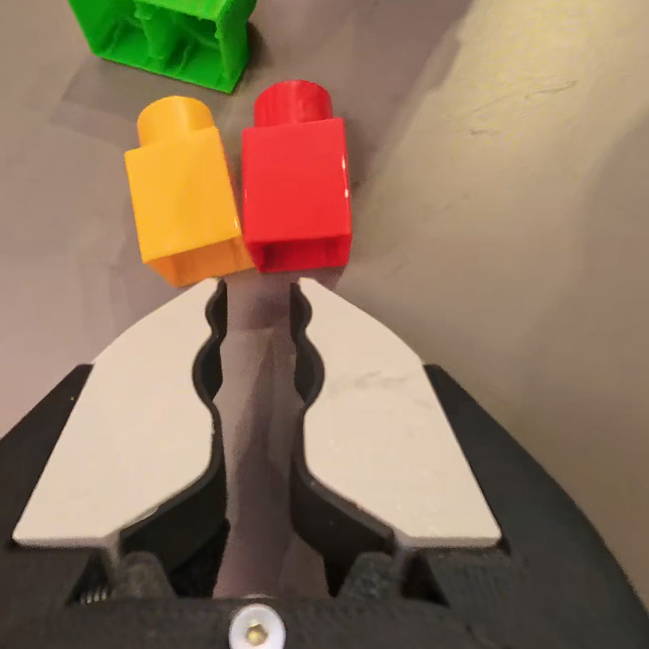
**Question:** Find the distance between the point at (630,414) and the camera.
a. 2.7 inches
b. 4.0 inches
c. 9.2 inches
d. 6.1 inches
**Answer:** d

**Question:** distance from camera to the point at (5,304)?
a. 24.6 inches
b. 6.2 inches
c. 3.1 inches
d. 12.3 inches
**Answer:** b

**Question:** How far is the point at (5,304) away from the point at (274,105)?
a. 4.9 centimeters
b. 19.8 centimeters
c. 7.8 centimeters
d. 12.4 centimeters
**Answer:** d

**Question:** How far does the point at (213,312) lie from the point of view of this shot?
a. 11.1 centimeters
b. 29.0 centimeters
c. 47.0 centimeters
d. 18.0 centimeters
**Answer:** a

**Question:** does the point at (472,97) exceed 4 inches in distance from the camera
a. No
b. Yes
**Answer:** b

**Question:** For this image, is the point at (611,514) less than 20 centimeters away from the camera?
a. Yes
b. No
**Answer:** a

